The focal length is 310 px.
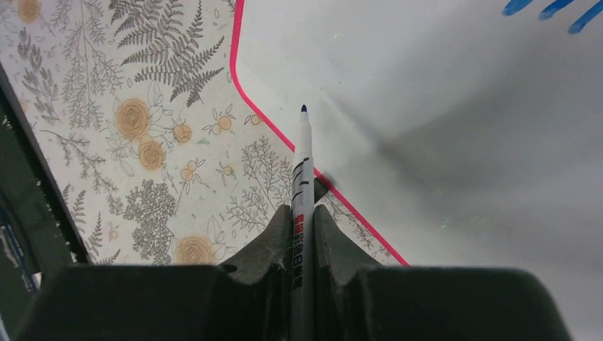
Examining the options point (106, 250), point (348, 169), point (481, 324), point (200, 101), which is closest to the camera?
point (481, 324)

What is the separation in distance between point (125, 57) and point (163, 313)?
338mm

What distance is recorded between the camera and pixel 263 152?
0.270 meters

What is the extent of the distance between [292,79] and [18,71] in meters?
0.334

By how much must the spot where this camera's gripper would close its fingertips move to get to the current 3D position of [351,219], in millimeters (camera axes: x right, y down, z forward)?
(40, 19, 105)

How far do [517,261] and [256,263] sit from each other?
14.4 centimetres

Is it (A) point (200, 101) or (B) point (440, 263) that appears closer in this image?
(B) point (440, 263)

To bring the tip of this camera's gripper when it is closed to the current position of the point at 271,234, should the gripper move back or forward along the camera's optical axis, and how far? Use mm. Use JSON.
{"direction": "back", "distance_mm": 48}

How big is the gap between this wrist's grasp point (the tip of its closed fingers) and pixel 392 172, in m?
0.064

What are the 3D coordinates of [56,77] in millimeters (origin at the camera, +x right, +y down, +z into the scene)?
(-259, -101, 317)

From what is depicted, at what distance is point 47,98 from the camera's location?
0.320m

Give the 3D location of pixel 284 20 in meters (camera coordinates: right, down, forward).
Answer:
(-0.011, -0.084, 0.168)

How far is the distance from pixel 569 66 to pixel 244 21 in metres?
0.166

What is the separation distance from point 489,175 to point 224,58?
9.18 inches

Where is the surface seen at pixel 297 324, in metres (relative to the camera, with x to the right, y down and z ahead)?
(-0.002, 0.045, 0.091)

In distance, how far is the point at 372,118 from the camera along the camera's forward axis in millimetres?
166

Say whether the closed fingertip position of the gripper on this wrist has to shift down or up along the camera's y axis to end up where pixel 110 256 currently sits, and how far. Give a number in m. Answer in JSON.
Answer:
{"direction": "down", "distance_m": 0.065}

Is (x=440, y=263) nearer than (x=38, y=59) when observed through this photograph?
Yes

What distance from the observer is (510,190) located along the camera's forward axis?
0.134 m

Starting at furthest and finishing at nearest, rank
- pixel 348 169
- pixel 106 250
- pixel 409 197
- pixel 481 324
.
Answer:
pixel 106 250, pixel 348 169, pixel 409 197, pixel 481 324

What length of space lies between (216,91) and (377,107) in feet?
0.564

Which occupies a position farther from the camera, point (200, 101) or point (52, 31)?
point (52, 31)

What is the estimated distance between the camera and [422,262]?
0.695ft

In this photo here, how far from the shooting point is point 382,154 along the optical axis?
177 mm

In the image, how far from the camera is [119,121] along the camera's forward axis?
0.301 m

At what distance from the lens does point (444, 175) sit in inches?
6.08

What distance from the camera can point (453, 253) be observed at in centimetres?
18.3
